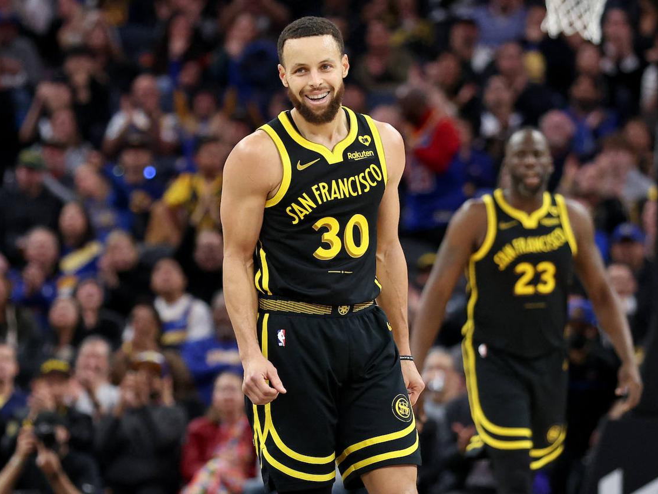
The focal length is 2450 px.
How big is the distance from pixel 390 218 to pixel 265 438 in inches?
46.5

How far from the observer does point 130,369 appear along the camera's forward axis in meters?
20.5

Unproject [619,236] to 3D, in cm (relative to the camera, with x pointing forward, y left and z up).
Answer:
(2268, -269, 10)

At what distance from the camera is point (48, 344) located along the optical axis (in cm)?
2341

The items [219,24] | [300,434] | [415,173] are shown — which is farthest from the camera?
[219,24]

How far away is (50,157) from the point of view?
28053 millimetres

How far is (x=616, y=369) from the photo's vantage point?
1924 cm

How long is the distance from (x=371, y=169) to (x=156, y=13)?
2380 centimetres

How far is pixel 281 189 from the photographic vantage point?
10367 mm

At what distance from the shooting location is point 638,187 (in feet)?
82.4

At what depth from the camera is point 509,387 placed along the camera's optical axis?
14675 millimetres

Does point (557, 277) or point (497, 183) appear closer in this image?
point (557, 277)

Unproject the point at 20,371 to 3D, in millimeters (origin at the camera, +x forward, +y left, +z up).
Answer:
(22585, 2838, -1145)

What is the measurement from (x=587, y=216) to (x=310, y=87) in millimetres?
5158

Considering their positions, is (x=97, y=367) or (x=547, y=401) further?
(x=97, y=367)

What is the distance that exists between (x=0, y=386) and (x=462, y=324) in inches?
167

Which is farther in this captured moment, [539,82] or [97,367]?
[539,82]

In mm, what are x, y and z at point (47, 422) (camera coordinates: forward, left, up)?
(18978, 2180, -1357)

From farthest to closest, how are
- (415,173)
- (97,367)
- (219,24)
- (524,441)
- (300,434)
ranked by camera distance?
(219,24), (415,173), (97,367), (524,441), (300,434)

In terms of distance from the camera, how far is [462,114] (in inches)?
1104

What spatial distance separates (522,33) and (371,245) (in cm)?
1950

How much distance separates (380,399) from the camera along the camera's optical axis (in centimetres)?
1049

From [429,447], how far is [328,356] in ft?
28.4
